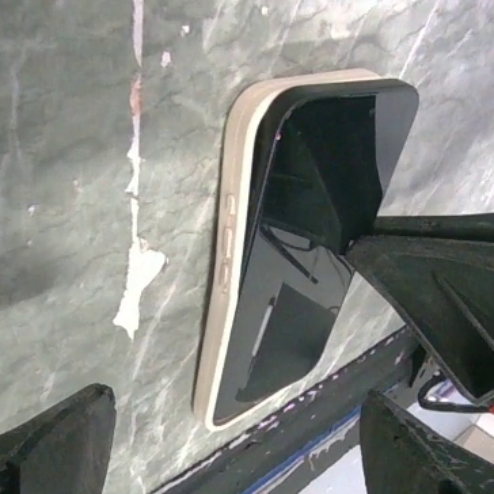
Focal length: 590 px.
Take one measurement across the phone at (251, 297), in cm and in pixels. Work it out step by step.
Actual size ≈ 14.6 cm
Opposite edges: (203, 421), (339, 72)
Apparent size = sqrt((339 - 203)^2 + (421 - 72)^2) = 375 px
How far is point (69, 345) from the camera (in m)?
0.184
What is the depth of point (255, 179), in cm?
18.4
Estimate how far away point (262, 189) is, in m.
0.186
